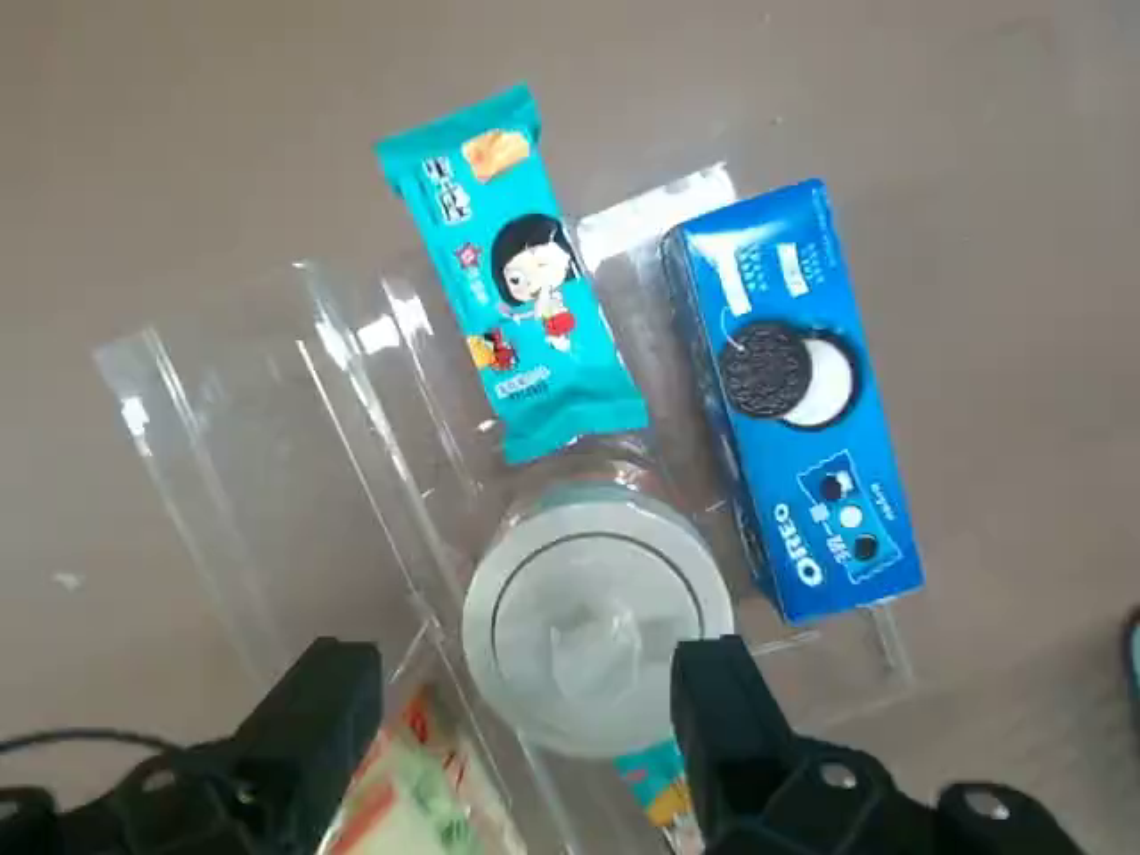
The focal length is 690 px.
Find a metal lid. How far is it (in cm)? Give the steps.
Position in the image: (597, 613)
Edge pixels: (524, 735), (660, 503)
Size in the image = sqrt((660 - 524)^2 + (735 - 503)^2) = 269 px
Physical size: about 8.1 cm
Distance = focal length * physical size / size in the image = 690 * 8.1 / 269 = 20.8 cm
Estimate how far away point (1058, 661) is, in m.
0.381
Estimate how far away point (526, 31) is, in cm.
34.0
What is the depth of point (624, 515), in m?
0.195
